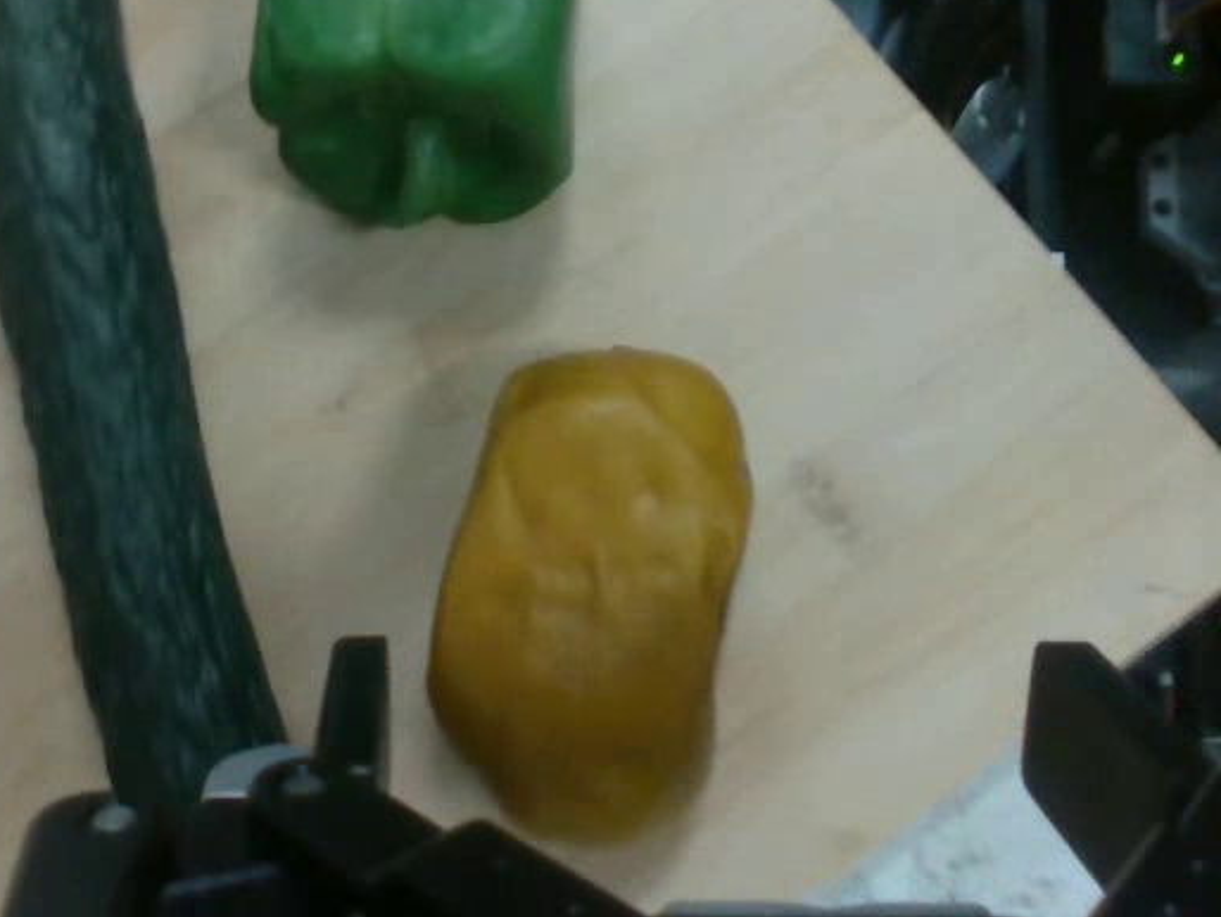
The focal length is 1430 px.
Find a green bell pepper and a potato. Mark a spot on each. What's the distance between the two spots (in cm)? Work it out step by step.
Green bell pepper: pixel (424, 20), depth ≈ 27.8 cm
Potato: pixel (592, 580), depth ≈ 26.2 cm
Gap across the image ≈ 11.1 cm
Depth gap = 27.8 - 26.2 = 1.6 cm
Straight-line distance = √(gap across the image² + depth gap²) = √(11.1² + 1.6²) = 11.2 cm
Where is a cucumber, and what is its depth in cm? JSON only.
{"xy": [93, 376], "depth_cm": 28.9}
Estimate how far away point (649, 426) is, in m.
0.27
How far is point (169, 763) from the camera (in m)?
0.27
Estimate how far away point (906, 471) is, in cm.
31.9
